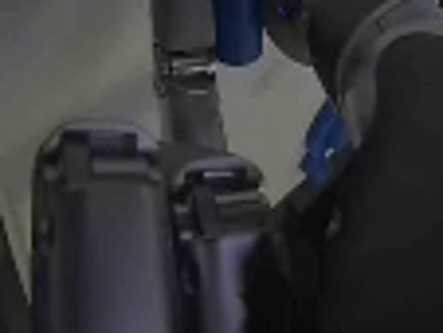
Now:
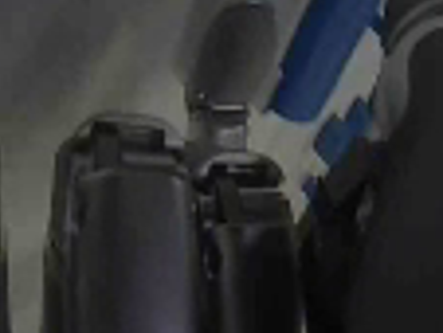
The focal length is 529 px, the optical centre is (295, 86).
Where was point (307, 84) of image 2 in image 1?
out of view
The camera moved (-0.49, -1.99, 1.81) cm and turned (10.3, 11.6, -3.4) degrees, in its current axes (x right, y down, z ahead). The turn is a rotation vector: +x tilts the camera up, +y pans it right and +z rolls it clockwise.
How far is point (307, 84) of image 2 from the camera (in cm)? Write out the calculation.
Same point in image 1: out of view, so can't triangulate
Depth by eye ≈ 19.2 cm
